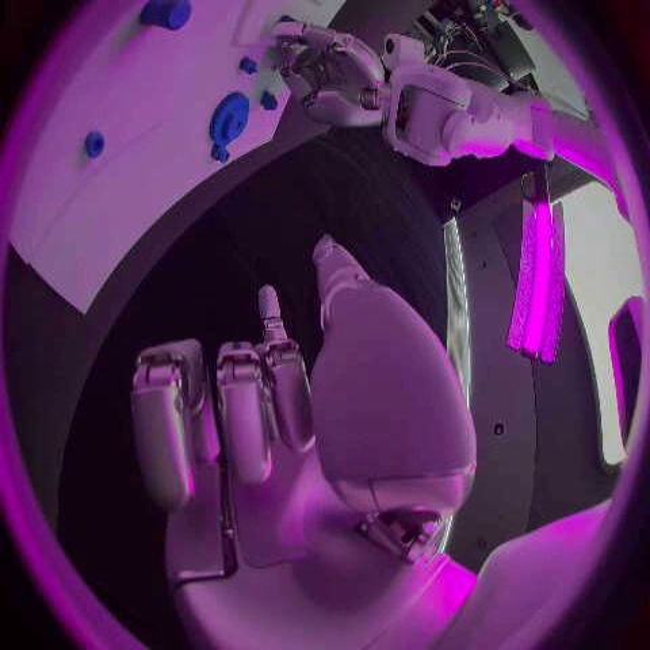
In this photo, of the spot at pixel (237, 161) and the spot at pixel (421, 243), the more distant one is the spot at pixel (421, 243).
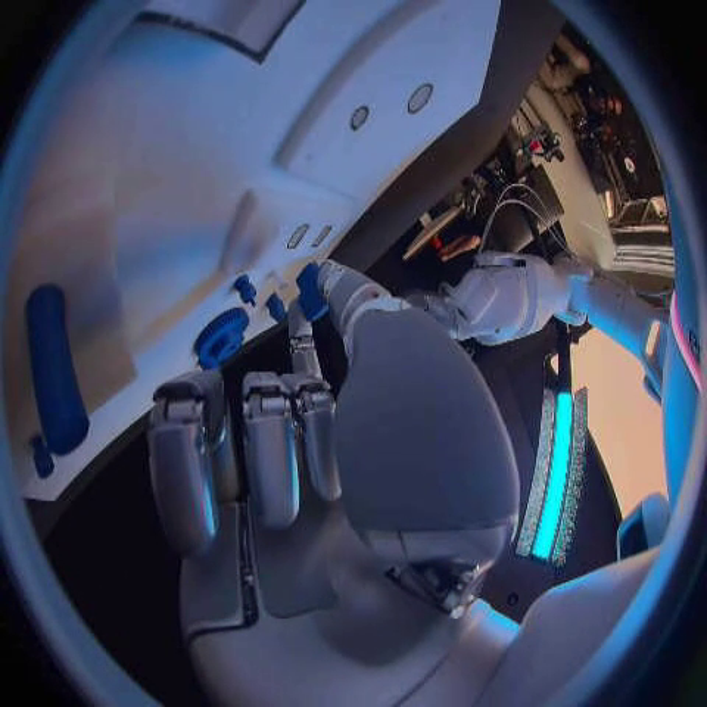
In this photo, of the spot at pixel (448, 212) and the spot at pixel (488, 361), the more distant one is the spot at pixel (488, 361).
